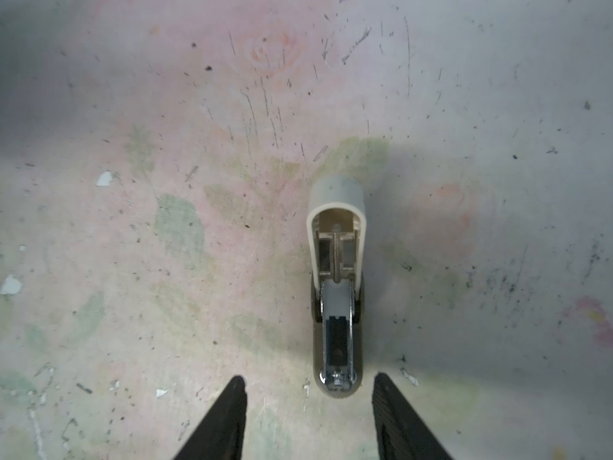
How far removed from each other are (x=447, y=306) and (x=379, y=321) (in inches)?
1.55

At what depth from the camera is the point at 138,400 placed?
15.7 centimetres

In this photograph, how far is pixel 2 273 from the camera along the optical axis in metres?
0.18

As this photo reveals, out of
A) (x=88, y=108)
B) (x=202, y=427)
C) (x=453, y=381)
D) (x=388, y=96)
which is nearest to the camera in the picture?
(x=202, y=427)

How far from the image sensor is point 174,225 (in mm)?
169

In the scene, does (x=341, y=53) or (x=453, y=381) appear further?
(x=341, y=53)

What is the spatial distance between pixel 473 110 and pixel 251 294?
0.561 feet

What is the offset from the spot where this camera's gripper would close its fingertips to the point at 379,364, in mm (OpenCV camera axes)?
(43, 18, 54)

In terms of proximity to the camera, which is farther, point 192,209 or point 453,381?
point 192,209

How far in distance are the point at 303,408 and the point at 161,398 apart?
0.09 m

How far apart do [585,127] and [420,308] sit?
13.7cm

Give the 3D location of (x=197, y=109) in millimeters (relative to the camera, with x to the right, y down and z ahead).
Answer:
(-74, -76, 178)

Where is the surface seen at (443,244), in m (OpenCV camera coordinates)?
(0.080, 0.008, 0.151)

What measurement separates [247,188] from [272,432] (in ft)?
0.45

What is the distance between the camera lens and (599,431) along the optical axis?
0.13m

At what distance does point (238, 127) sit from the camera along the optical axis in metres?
0.17

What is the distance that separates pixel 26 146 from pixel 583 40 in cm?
37.1

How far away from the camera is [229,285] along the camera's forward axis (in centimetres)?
16.1

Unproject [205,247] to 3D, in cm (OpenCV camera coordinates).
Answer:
(-6.4, 1.1, 16.5)

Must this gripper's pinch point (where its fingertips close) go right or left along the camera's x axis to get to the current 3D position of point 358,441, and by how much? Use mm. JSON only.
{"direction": "right", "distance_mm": 31}

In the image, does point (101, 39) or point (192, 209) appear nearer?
point (192, 209)

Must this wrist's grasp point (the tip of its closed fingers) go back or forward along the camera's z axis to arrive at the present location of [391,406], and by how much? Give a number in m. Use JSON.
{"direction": "back", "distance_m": 0.017}

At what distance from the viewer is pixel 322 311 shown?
0.442 ft

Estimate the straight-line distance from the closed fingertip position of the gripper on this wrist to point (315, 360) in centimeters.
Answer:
5.3

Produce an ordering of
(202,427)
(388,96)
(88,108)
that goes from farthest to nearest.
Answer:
(88,108), (388,96), (202,427)

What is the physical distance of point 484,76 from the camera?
16.2 centimetres

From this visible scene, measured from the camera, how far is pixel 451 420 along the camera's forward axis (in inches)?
5.47
